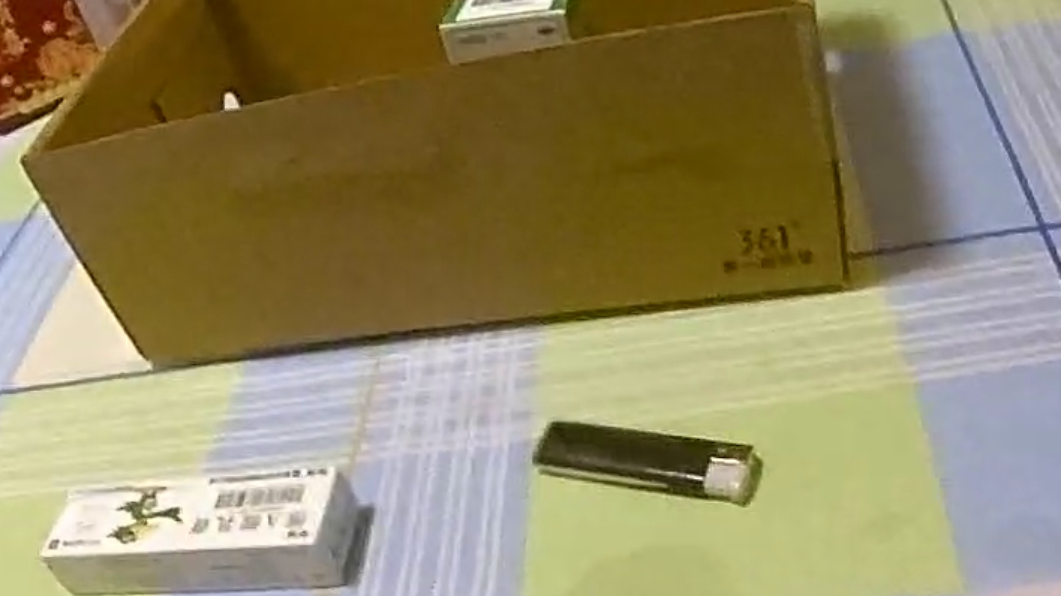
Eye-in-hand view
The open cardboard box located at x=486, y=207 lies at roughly 434 mm from the camera.
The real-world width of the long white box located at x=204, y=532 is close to 45 mm.
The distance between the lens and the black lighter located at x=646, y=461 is 395 mm.
